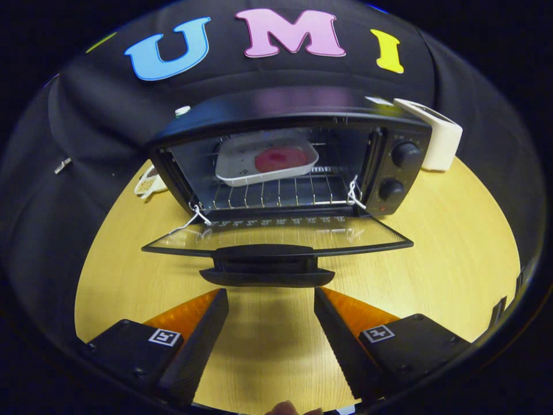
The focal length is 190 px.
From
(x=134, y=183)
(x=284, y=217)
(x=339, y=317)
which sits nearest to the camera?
(x=339, y=317)

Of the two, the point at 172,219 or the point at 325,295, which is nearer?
the point at 325,295

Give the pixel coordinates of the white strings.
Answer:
(352, 188)

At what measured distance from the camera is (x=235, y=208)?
0.944ft

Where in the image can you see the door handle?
[267, 267]

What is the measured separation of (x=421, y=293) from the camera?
0.181 m

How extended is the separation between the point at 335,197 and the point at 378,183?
72 millimetres

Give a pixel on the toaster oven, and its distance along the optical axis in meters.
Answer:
[290,111], 0.170 meters

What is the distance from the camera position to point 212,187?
0.314 metres

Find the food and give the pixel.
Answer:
(281,158)

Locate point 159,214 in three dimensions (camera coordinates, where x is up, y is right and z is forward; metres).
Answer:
(-0.015, -0.252, 0.353)

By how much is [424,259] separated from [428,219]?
0.295 feet

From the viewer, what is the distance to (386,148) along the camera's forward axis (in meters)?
0.182

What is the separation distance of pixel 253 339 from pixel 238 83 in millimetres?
761

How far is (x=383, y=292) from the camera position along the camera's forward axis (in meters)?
0.198

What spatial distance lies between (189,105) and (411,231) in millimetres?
767

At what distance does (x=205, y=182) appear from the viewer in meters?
0.301

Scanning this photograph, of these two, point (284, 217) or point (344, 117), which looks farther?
point (284, 217)

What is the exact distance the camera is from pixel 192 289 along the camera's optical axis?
229 mm

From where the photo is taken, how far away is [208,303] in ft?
0.378

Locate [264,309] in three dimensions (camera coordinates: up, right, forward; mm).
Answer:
(-146, -14, 203)
